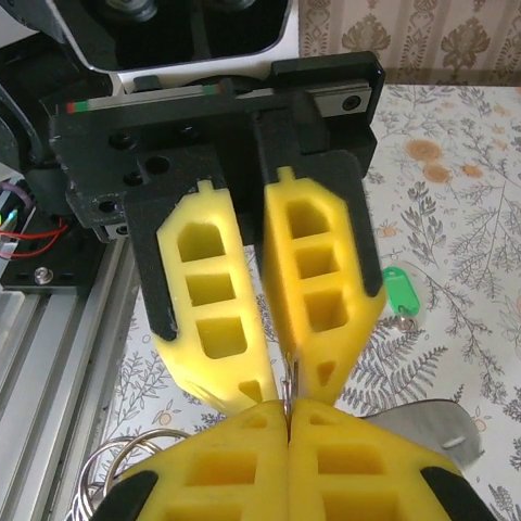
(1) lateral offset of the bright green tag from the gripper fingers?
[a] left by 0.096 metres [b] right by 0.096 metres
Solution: b
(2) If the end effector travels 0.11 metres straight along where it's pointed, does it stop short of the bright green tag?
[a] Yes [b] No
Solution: a
